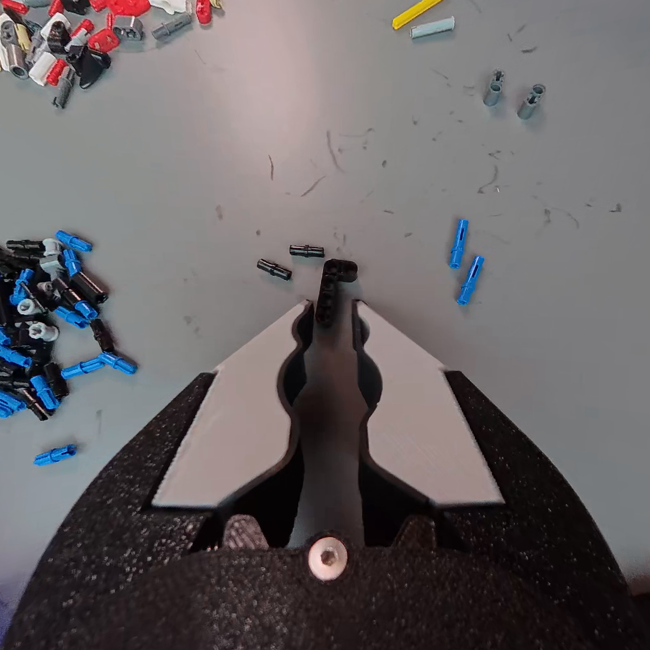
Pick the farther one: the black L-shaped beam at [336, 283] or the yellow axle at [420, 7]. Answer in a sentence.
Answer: In terms of distance to the camera, between the black L-shaped beam at [336, 283] and the yellow axle at [420, 7] the larger belongs to the yellow axle.
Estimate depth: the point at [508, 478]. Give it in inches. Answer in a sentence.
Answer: Looking through the camera, the point at [508, 478] is about 2.5 in away.
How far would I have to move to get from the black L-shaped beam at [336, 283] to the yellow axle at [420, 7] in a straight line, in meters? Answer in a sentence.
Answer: The real-world distance between the black L-shaped beam at [336, 283] and the yellow axle at [420, 7] is approximately 0.173 m.
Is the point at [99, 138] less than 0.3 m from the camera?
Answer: Yep
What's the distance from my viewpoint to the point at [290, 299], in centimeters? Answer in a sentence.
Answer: In this image, the depth of the point at [290, 299] is roughly 16.1 cm.
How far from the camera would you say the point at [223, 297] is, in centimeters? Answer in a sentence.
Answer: From where the picture was taken, the point at [223, 297] is about 16.3 cm away.
